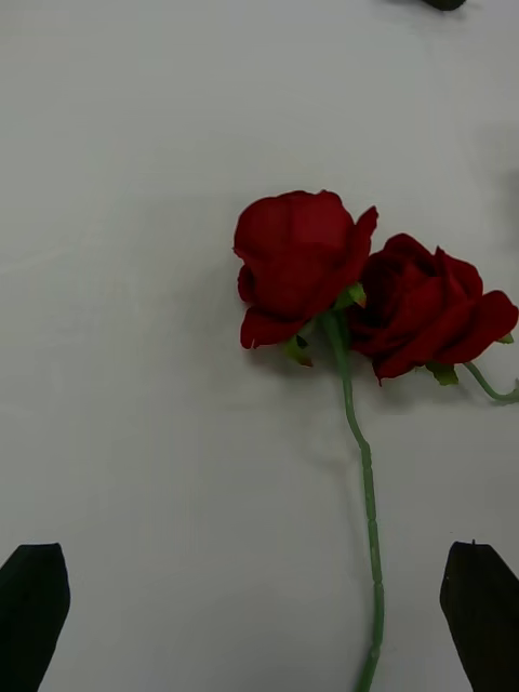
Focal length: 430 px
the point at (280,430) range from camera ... 25 cm
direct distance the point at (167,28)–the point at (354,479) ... 33 cm
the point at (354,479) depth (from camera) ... 25 cm
